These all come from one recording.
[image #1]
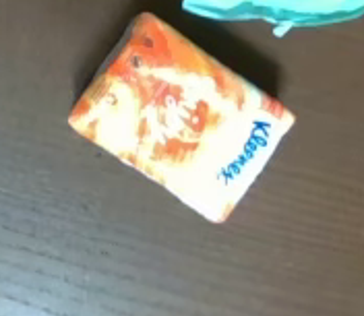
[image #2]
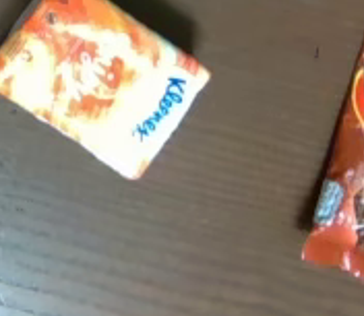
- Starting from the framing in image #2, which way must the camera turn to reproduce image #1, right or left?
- left
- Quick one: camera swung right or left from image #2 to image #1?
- left
